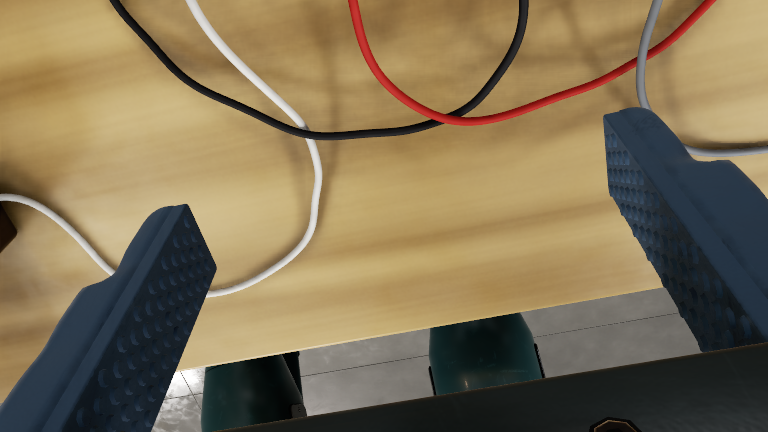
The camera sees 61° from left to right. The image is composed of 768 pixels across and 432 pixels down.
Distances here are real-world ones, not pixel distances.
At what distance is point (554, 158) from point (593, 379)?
0.26m

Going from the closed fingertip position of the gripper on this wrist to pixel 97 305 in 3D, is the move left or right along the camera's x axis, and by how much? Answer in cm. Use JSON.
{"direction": "left", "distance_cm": 5.7}

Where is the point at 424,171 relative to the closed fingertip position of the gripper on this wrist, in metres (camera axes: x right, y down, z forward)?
(0.017, -0.017, 0.166)

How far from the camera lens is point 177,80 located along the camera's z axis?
0.973 ft

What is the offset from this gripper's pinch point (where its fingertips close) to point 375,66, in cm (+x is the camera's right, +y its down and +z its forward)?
(-0.6, -5.4, 10.2)

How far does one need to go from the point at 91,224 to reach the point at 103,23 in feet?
0.35

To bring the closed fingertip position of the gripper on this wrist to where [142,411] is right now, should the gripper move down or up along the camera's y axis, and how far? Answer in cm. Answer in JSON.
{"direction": "down", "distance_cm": 4.0}

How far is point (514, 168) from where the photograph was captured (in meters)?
0.32

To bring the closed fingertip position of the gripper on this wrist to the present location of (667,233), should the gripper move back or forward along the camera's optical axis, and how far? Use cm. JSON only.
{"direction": "back", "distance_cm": 4.2}

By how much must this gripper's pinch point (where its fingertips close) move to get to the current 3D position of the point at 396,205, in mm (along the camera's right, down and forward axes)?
(4, -1, 176)

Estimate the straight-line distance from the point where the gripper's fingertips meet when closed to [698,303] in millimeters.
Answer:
72

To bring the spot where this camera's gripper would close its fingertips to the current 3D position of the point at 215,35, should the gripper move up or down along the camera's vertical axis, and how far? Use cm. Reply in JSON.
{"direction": "up", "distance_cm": 6.5}

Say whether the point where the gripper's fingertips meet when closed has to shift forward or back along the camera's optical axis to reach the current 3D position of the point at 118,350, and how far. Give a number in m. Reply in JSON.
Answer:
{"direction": "back", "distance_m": 0.039}

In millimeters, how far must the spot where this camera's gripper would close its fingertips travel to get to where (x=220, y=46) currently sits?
134

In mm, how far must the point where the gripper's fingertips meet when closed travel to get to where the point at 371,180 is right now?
169

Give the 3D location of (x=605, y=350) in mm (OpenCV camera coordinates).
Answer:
(489, 297, 1428)

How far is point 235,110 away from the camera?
304mm

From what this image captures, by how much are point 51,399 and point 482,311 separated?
0.930 ft

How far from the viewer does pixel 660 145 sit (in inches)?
4.82

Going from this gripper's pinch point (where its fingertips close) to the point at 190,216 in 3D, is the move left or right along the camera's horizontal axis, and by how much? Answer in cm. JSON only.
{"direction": "left", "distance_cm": 4.9}
